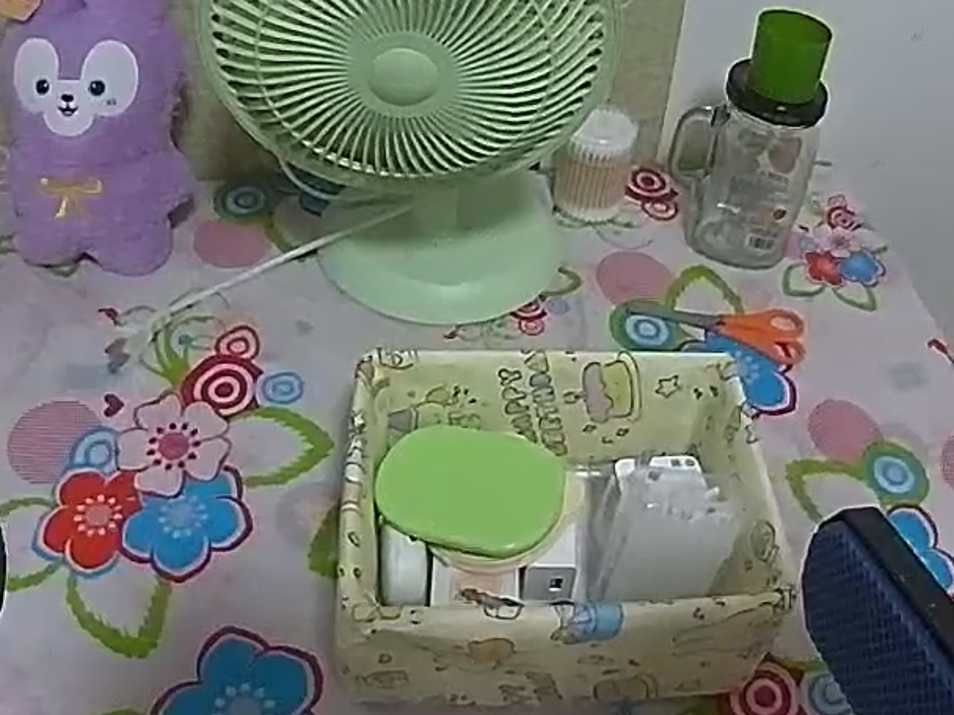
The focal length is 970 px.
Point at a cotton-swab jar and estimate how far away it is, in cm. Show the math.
Position in the image: (600, 165)
Endpoints: (580, 220), (607, 109)
Size in pixels = √((607 − 580)² + (220 − 109)²) = 114 px
Actual size ≈ 8.8 cm
Depth = focal length × actual size / size in pixels = 970 × 8.8 / 114 = 74.9 cm
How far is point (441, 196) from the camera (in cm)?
66.4
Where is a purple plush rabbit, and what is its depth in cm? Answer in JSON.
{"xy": [93, 110], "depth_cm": 61.7}
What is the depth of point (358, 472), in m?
0.428
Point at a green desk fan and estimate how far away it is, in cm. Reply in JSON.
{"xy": [411, 71], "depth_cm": 47.3}
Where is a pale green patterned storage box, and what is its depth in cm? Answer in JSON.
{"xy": [553, 659], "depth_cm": 38.3}
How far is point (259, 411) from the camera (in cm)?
57.9
